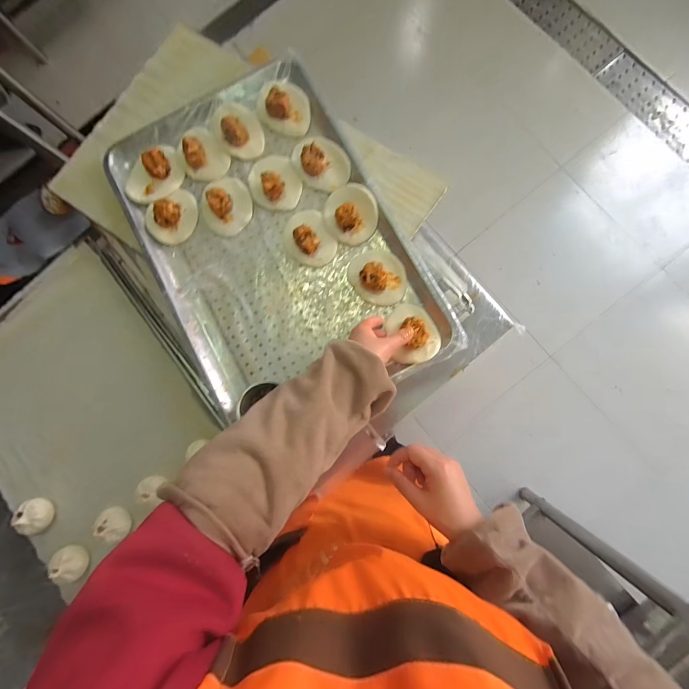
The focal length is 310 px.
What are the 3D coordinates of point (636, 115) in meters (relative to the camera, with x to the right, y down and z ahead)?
(1.154, -0.905, 1.224)

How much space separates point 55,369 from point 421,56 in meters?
1.71

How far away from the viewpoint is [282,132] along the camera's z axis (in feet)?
1.75

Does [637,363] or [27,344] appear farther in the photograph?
[637,363]

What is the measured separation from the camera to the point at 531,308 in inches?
51.29

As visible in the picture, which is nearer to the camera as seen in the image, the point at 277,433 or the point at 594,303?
the point at 277,433

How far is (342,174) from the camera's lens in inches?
20.33

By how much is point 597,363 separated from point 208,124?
60.59 inches

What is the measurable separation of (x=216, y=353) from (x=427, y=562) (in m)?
0.42

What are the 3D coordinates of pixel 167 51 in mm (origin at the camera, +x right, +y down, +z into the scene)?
(-318, -526, 556)

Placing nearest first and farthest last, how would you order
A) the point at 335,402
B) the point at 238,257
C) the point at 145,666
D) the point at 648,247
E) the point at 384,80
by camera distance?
the point at 145,666, the point at 335,402, the point at 238,257, the point at 648,247, the point at 384,80

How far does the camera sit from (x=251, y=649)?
0.20m

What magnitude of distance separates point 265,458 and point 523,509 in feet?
4.21

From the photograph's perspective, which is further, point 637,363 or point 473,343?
point 637,363

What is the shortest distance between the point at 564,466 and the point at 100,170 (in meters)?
1.79

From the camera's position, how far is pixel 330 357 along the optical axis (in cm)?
35.2

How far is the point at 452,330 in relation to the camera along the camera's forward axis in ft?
1.56

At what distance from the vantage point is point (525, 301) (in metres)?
1.30

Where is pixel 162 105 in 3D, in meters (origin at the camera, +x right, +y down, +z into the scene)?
(-0.326, -0.427, 0.553)

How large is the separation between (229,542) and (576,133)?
1.70m

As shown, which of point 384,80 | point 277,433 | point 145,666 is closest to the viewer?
point 145,666

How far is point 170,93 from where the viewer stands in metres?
0.56

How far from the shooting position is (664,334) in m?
1.25
